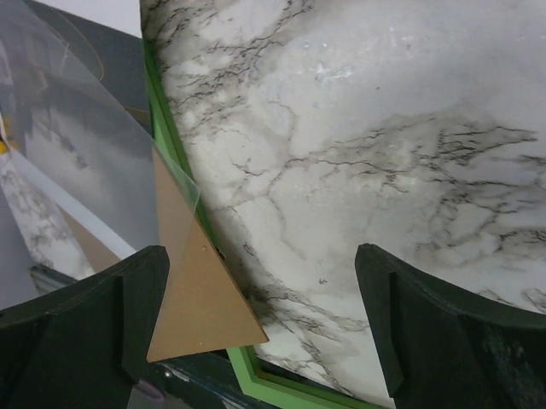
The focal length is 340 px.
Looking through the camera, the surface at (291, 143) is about 9 in away.
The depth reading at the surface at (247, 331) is 11 in.
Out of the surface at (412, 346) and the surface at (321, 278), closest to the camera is the surface at (412, 346).
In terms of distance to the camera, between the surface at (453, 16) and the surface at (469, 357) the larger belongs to the surface at (453, 16).
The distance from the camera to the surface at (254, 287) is 12 in.
